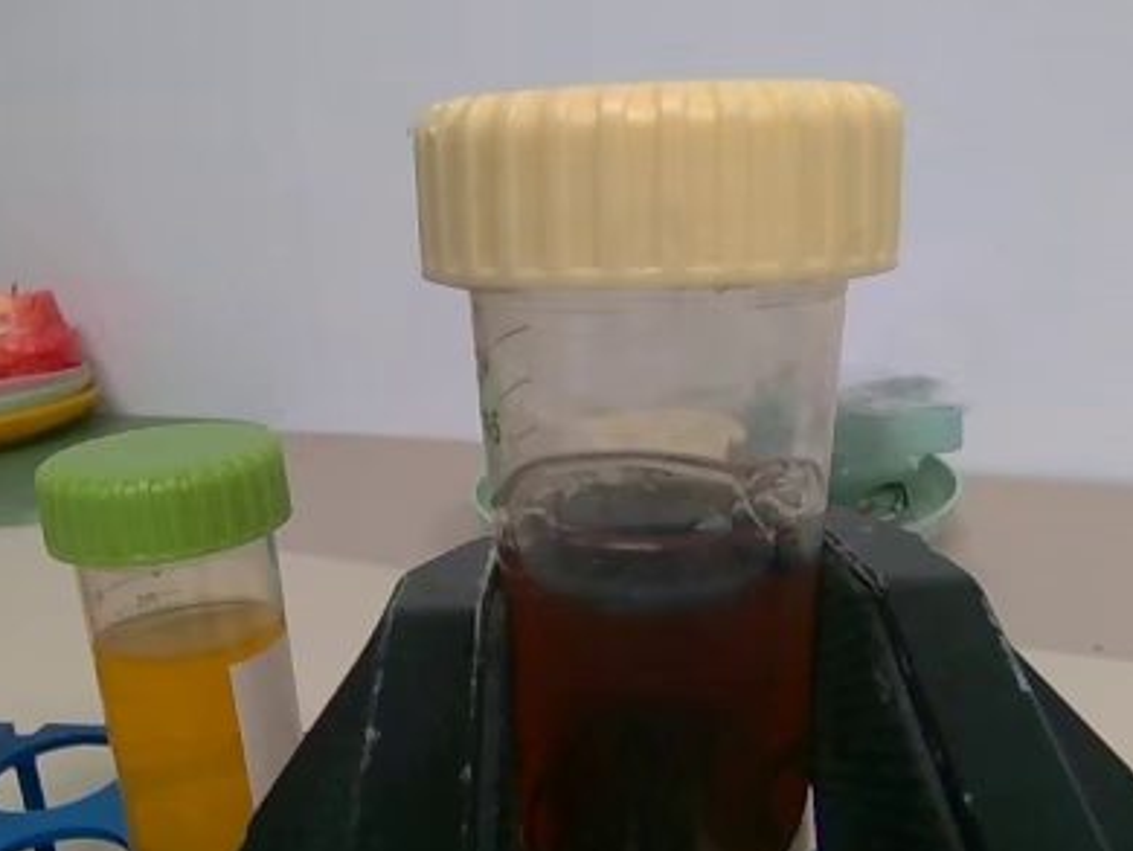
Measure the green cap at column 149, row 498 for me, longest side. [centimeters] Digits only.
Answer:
3.3
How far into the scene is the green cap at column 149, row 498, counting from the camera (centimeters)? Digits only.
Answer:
15.2
